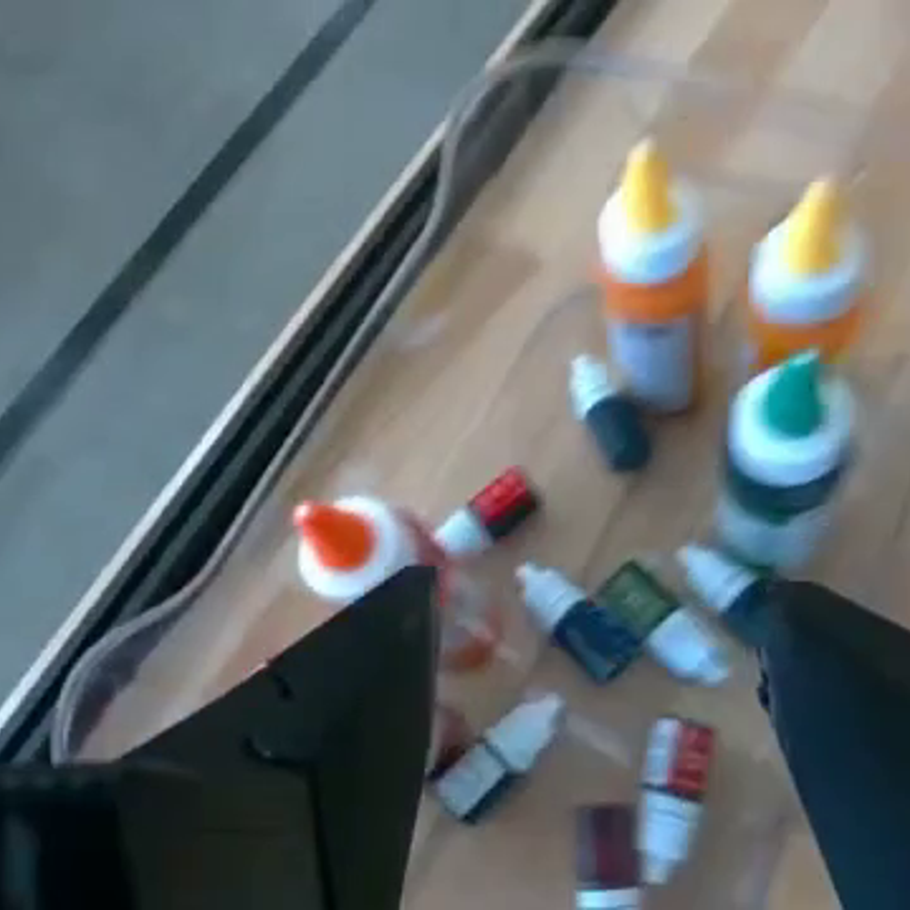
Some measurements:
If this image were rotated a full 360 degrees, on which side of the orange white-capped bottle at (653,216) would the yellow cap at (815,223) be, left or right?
right
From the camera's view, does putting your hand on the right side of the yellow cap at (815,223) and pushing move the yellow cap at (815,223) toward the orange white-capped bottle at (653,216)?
yes
